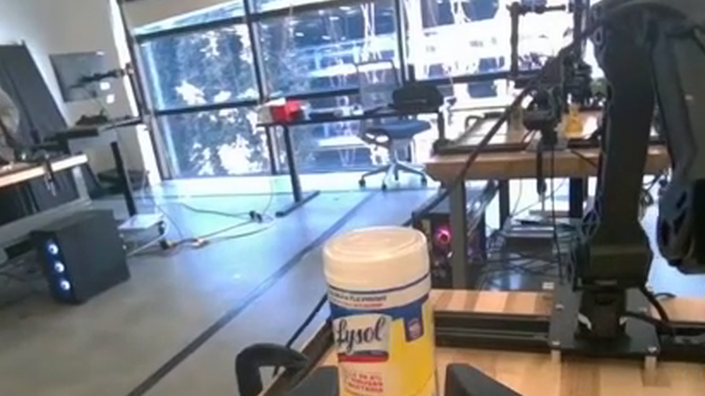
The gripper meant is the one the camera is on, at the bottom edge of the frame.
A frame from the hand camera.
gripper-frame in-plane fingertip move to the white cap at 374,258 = right: 1 centimeter, down: 10 centimeters
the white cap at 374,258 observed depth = 52 centimeters
